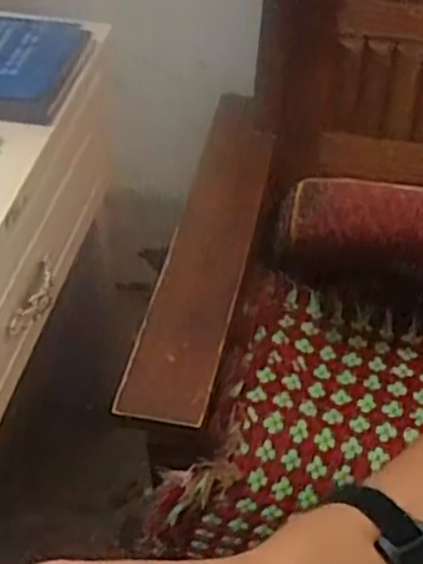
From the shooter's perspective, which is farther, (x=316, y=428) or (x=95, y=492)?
(x=95, y=492)

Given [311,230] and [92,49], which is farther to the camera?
[92,49]

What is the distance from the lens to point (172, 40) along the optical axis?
4.669ft

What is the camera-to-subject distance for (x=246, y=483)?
2.924ft

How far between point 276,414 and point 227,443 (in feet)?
0.23

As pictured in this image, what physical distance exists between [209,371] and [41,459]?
1.818 feet

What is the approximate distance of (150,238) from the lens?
1.41m

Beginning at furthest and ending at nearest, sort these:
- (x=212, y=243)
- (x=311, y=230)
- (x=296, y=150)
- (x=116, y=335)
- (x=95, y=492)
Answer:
(x=116, y=335)
(x=95, y=492)
(x=296, y=150)
(x=212, y=243)
(x=311, y=230)

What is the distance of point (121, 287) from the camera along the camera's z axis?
1441 mm

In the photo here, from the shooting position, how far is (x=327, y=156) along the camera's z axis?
1.13 meters

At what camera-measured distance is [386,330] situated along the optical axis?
1008mm

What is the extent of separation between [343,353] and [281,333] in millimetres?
87

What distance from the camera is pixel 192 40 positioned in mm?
1412

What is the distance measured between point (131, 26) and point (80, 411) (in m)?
0.69

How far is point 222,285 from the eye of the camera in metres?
0.95

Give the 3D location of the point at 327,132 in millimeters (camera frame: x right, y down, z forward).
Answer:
(169, -214, 1108)

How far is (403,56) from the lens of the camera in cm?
103.2

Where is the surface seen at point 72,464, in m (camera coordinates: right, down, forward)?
(-0.238, 0.317, 1.294)

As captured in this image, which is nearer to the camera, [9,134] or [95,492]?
[9,134]

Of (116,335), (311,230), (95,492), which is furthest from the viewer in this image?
(116,335)

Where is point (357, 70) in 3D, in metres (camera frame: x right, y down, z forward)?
(0.200, -0.287, 1.049)

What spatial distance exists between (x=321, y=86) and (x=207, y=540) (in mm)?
634

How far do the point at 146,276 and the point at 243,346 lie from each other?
51.8 centimetres
